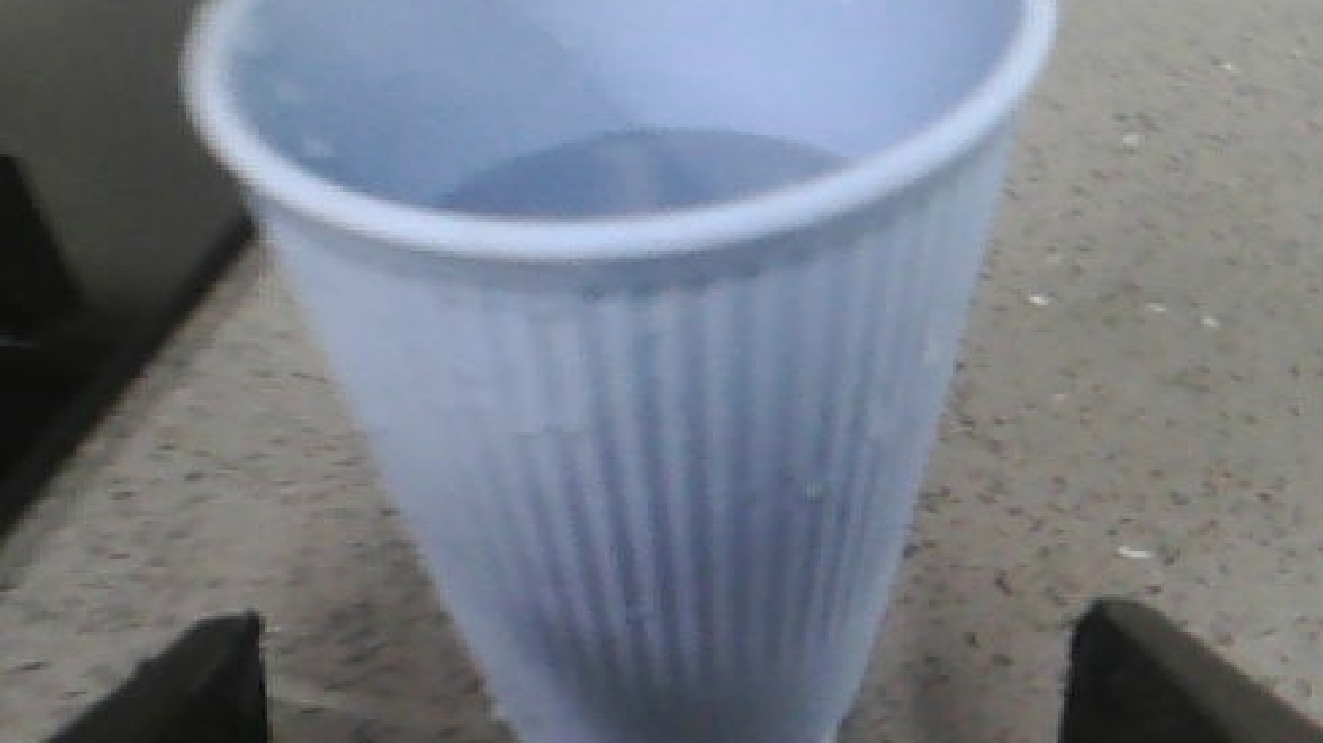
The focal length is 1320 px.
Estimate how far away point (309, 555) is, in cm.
21.6
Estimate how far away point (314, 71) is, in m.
0.141
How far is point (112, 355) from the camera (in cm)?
24.9
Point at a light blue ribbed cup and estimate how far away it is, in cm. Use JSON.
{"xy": [643, 371], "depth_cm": 11.0}
